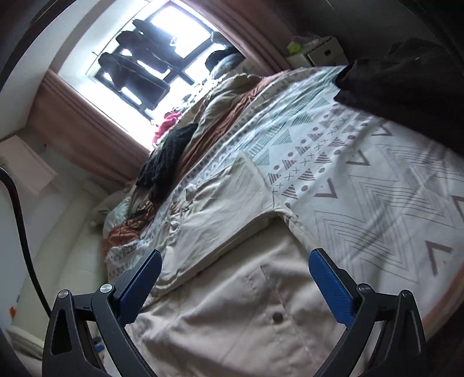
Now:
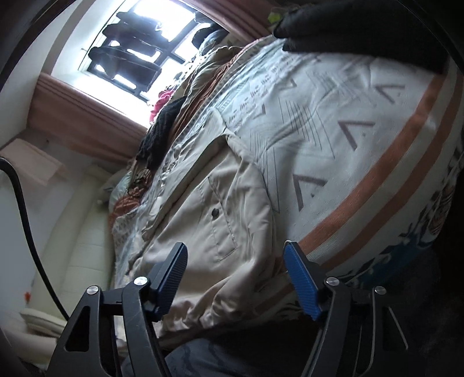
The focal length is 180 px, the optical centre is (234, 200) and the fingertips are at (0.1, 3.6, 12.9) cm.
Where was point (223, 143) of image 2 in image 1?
[275, 218]
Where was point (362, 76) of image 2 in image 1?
[442, 178]
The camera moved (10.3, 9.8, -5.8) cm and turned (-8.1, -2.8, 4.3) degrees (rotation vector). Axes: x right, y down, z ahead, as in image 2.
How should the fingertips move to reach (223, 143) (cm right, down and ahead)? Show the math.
In image 1: (275, 218)
Lens distortion: small
Corrected for the turn = (275, 218) rotated by (8.1, 2.8, -4.3) degrees = (285, 189)
Disparity in x = 285 - 223 = 62 px
Pixels from centre = 285 - 234 = 51 px
Depth = (focal length · move right - pixels from centre · move ahead) / disparity = (180 · 10.3 - 51 · (-5.8)) / 62 = (1854 - (-295.8)) / 62 = 2149.8 / 62 = 34.7 cm
Right of the camera ≈ -2.2 cm
Down from the camera ≈ -11.5 cm
Offset = (right, down, depth) - fingertips = (-2.2, -11.5, 34.7) - (0.1, 3.6, 12.9) = (-2.3, -15.1, 21.8) cm
Would the fingertips close on that exact spot? no
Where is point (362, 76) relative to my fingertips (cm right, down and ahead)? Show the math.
In image 1: (442, 178)
Lens distortion: too large to triangulate
Depth by eye ≈ 14.2 cm
Right of the camera ≈ 16.5 cm
Down from the camera ≈ -15.9 cm
Offset = (right, down, depth) - fingertips = (16.5, -15.9, 14.2) - (0.1, 3.6, 12.9) = (16.4, -19.5, 1.3) cm
Would the fingertips close on that exact spot? no
